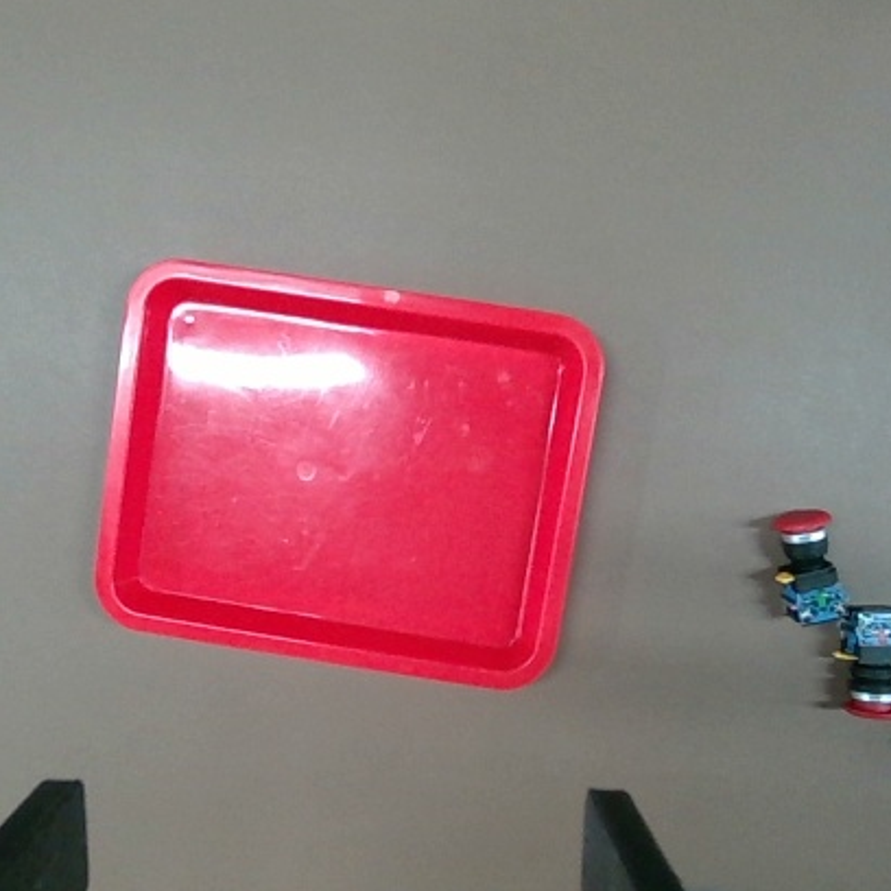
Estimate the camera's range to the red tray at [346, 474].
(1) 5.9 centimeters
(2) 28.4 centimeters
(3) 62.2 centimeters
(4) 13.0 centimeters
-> 3
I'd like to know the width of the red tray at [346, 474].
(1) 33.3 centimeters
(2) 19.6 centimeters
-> 1
